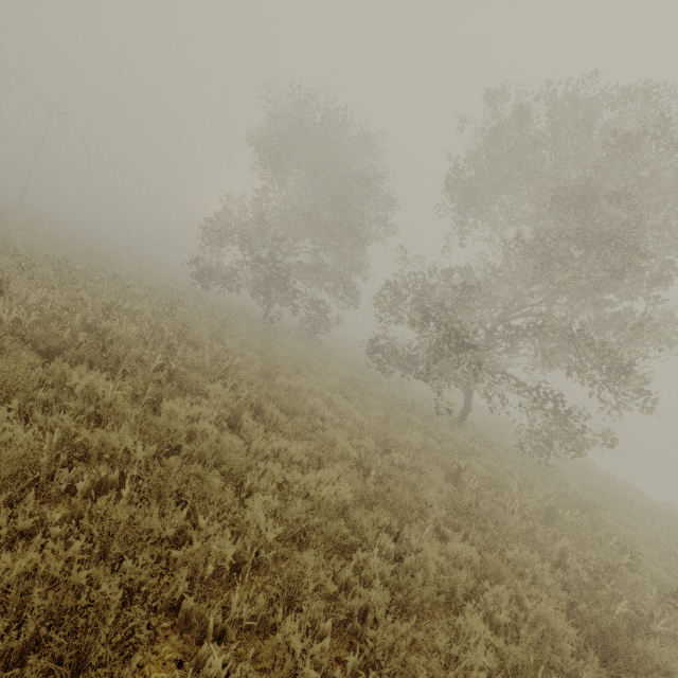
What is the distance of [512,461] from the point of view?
42.3 ft

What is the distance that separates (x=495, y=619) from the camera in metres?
4.02

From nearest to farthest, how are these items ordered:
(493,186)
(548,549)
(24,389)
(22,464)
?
1. (22,464)
2. (24,389)
3. (548,549)
4. (493,186)

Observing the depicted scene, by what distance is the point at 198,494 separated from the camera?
388cm

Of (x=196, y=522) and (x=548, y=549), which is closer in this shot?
(x=196, y=522)

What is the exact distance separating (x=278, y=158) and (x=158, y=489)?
19690mm

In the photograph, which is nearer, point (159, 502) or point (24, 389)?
point (159, 502)

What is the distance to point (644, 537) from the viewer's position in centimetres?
918

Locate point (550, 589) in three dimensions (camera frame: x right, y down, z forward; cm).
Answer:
(311, 369, 500)

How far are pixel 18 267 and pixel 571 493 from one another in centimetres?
1742

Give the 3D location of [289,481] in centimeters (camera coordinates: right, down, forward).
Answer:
(-73, 211, 501)

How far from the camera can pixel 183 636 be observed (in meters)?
2.76

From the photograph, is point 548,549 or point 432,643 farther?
point 548,549

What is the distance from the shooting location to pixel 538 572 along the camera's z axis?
4969 millimetres

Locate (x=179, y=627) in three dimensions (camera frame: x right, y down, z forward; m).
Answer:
(-1.31, 2.37, 2.78)

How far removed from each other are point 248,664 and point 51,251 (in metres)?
18.8

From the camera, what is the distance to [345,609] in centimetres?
344

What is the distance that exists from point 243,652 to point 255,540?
0.91 metres

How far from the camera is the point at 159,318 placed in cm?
1101

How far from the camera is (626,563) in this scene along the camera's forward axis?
21.2 feet

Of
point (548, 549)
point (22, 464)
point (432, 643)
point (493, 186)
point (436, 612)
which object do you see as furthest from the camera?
point (493, 186)

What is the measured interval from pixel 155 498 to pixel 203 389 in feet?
9.94
